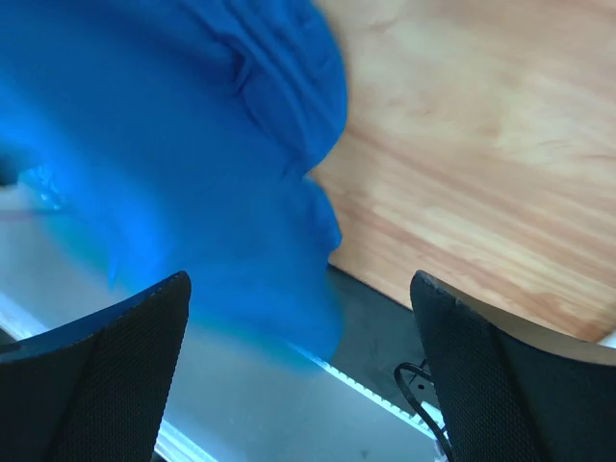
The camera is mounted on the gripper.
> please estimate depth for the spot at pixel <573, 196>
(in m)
0.255 m.
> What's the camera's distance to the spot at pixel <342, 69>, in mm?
288 mm.
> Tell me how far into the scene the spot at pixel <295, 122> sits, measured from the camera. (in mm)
313 mm.
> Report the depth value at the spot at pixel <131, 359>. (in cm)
9.7 cm.
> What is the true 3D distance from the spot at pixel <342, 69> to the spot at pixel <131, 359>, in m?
0.259 m.
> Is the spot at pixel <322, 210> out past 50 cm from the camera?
No.
